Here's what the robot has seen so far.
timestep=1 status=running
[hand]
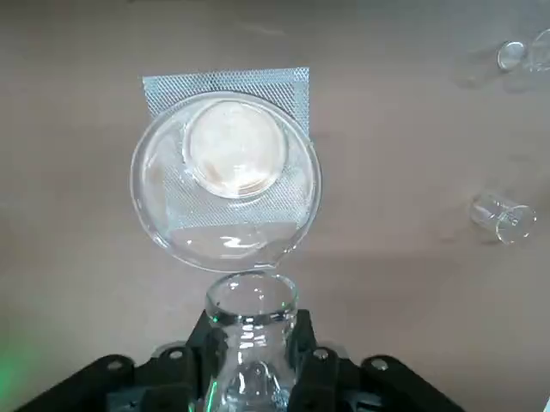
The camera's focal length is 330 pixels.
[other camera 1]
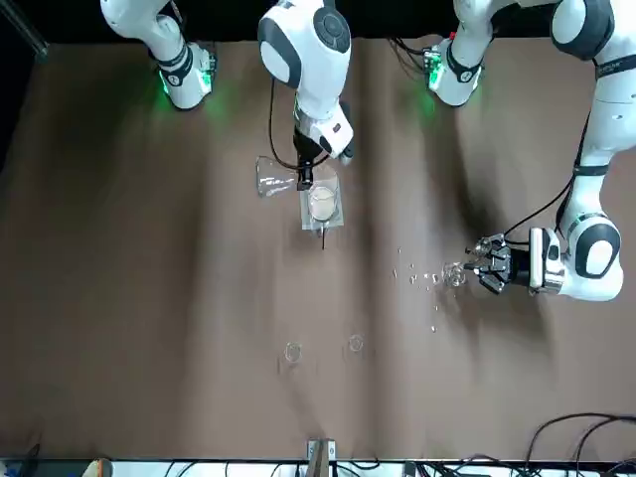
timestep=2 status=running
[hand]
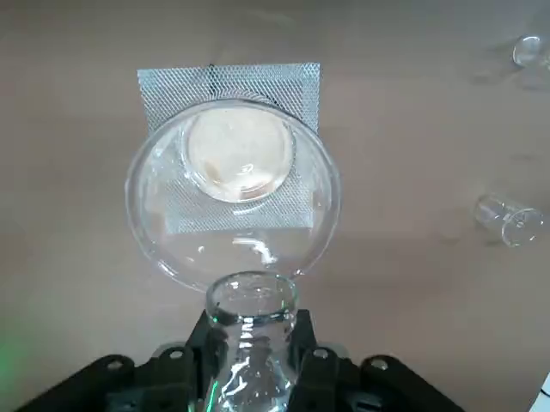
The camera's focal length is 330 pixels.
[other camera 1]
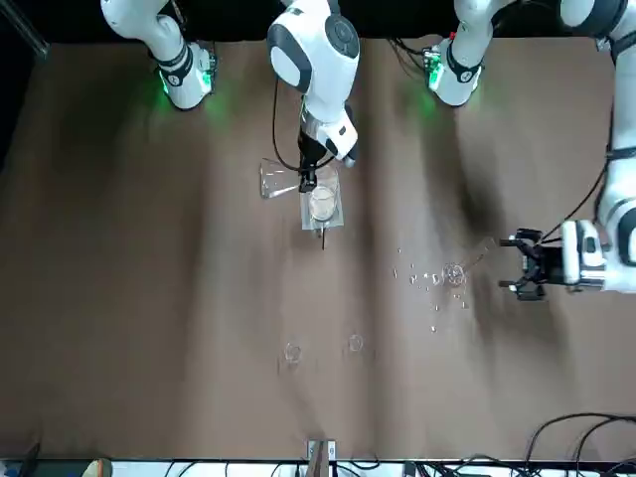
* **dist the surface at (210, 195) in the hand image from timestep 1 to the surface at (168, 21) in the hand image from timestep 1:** 206 mm
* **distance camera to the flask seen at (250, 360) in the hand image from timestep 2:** 129 mm
